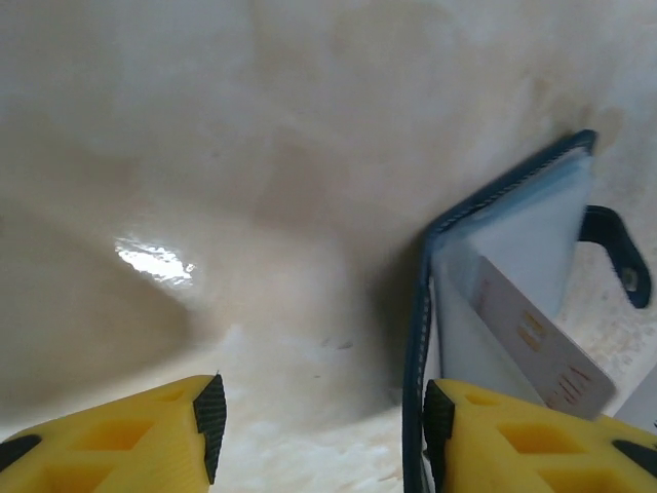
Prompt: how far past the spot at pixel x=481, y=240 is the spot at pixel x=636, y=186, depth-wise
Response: ~7.6 cm

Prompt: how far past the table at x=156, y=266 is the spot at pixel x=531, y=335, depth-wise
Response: ~3.4 cm

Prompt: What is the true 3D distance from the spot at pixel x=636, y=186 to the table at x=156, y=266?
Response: ~23.7 cm

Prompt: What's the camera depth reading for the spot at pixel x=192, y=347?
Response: ~10.0 cm

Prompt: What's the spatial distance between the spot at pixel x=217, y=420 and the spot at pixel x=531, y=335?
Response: ~9.1 cm

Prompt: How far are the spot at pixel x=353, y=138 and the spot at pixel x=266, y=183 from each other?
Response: ~2.4 cm

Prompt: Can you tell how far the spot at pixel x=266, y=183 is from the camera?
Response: ~8.9 cm

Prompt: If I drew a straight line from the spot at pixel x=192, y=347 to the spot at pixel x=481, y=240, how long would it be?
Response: ~9.5 cm

